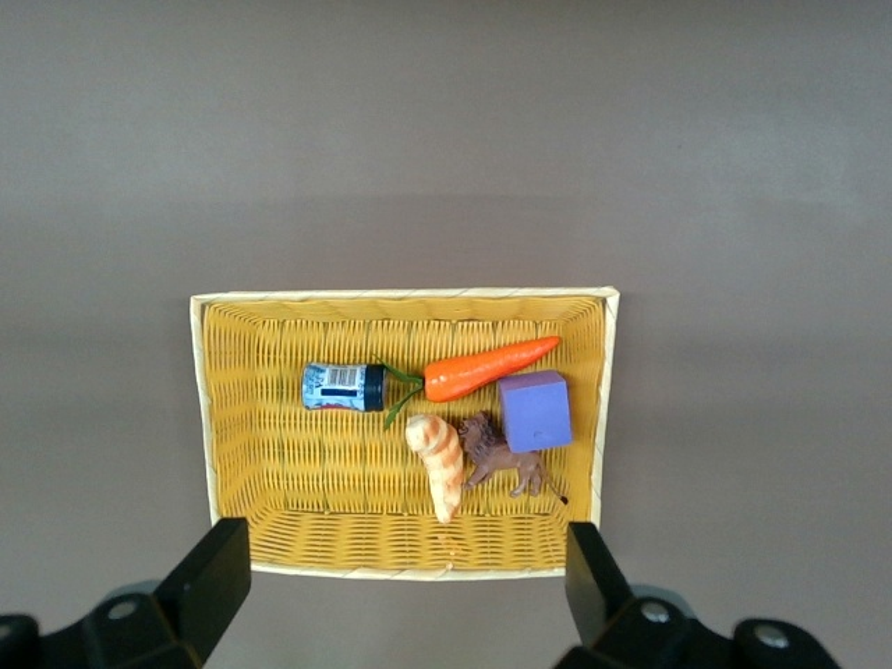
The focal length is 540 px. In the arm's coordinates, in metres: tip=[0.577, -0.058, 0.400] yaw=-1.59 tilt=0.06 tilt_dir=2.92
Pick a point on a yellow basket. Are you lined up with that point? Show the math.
Yellow basket: at (329, 491)
Where the gripper would land: (439, 330)
Error right in the picture: about -0.119 m
Error up in the picture: about -0.170 m
Picture right, in the arm's axes = (cos(yaw), sin(yaw)) = (cos(-1.59), sin(-1.59)) = (-0.019, -1.000)
Picture up, in the arm's axes = (-sin(yaw), cos(yaw)) = (1.000, -0.019)
Move = error right * picture right + error up * picture up = -0.119 * (-0.019, -1.000) + (-0.170) * (1.000, -0.019) = (-0.168, 0.122) m
Target = tip + move = (0.577, -0.058) + (-0.168, 0.122) = (0.409, 0.064) m
Distance to move = sqrt((-0.168)^2 + 0.122^2) = 0.208 m
Lined up (within 0.02 m)? 0.208 >= 0.02, so no
